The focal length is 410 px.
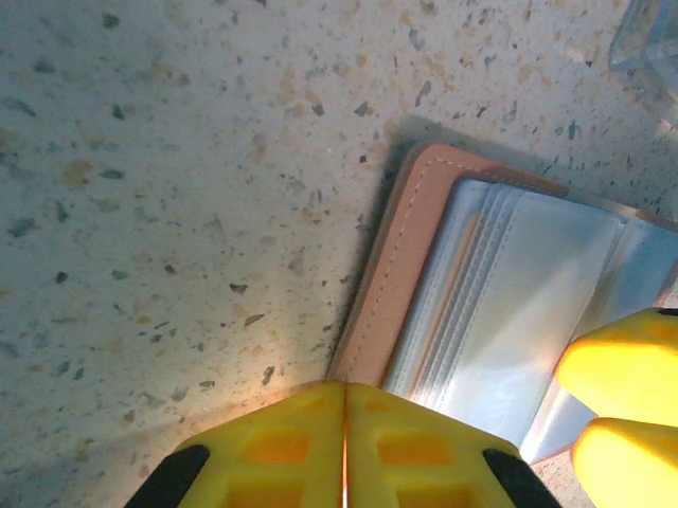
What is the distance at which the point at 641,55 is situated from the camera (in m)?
0.101

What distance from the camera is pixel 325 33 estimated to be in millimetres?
63

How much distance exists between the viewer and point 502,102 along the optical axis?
8.9cm

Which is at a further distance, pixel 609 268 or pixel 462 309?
pixel 609 268

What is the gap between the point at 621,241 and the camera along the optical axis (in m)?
0.123

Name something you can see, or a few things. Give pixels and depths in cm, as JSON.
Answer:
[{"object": "card holder", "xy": [403, 254], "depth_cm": 8.3}, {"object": "table", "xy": [159, 180], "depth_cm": 5.8}]

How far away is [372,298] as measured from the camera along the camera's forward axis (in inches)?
3.32

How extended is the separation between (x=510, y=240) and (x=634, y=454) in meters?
0.050

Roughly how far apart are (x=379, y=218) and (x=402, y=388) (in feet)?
0.133

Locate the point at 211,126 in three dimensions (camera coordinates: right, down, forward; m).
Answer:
(-0.018, -0.018, 0.059)

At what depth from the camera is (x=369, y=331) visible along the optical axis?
87 millimetres

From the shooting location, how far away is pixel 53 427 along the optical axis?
6.3 centimetres

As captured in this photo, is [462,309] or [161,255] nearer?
[161,255]

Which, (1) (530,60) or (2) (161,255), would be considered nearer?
(2) (161,255)

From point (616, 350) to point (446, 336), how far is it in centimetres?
6.1

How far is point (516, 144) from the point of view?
3.81 inches

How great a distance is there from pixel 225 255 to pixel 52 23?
37mm

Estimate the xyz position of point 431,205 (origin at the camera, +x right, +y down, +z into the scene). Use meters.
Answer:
(0.018, -0.009, 0.082)
